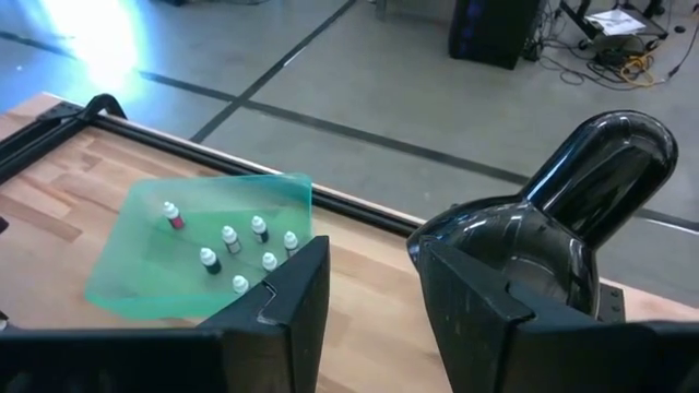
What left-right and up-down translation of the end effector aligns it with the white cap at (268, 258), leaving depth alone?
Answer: Adjust 113 millimetres to the left and 180 millimetres down.
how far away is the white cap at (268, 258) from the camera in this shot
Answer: It's roughly 454 millimetres from the lens.
